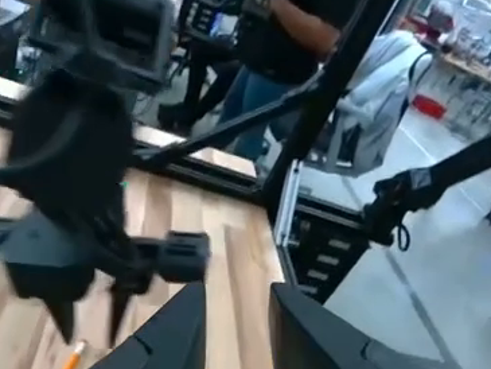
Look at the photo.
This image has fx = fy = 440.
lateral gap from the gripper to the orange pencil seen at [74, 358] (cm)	left: 13.9
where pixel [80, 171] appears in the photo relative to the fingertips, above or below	above
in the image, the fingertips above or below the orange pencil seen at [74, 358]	above
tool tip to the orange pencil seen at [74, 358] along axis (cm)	26.1
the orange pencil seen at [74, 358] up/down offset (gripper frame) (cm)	down: 21.0
